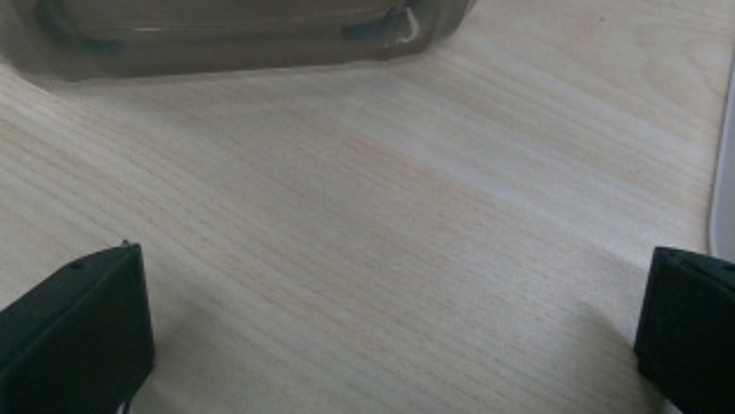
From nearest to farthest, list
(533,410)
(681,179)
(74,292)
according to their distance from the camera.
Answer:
(74,292) < (533,410) < (681,179)

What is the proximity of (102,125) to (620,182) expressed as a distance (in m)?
0.12

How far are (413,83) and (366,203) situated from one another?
3.7cm

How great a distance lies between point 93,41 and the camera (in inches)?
5.19

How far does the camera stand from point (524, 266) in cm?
10.9

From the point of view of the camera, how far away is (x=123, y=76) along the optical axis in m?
0.13

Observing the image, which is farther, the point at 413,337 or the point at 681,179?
the point at 681,179

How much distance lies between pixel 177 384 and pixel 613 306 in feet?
0.29

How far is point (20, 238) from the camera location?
0.11 meters

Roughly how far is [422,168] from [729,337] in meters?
0.07

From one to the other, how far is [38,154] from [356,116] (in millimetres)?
76

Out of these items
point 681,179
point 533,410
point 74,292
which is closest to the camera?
point 74,292

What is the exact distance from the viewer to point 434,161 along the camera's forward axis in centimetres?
12.1

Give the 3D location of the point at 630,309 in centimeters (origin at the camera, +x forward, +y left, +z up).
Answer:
(10.4, -5.3, -2.1)

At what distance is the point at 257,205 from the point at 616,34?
0.351 ft

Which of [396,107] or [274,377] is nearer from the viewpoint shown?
[274,377]

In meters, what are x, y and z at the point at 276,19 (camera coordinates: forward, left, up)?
(0.141, 0.025, 0.051)

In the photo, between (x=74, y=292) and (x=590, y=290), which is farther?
(x=590, y=290)

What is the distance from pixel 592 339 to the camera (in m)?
0.10

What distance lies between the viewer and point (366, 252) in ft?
0.36

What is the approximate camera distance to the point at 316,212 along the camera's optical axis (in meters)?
0.11

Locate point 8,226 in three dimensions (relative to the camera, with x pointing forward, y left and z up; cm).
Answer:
(10.7, 7.8, -0.4)

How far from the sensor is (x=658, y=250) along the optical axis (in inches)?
3.32
